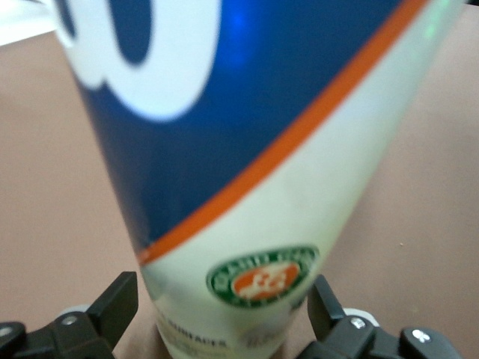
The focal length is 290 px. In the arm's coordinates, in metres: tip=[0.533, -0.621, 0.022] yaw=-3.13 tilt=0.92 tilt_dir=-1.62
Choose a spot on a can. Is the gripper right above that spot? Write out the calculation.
Can: at (247, 187)
Where the gripper would land: (222, 310)
Error right in the picture ≈ 0.004 m
Error up in the picture ≈ -0.022 m (measured in the arm's xy plane; from this camera angle, the point appears above the landing spot)
Picture right, in the arm's axes = (cos(yaw), sin(yaw)) = (cos(-3.13), sin(-3.13)) = (-1.000, -0.012)
Picture up, in the arm's axes = (-sin(yaw), cos(yaw)) = (0.012, -1.000)
Move = error right × picture right + error up × picture up = 0.004 × (-1.000, -0.012) + (-0.022) × (0.012, -1.000) = (-0.004, 0.022) m
Goal = tip + move = (0.533, -0.621) + (-0.004, 0.022) = (0.529, -0.599) m
Distance to move = √((-0.004)² + 0.022²) = 0.022 m
Lined up (within 0.02 m)? 0.022 ≥ 0.02, so no
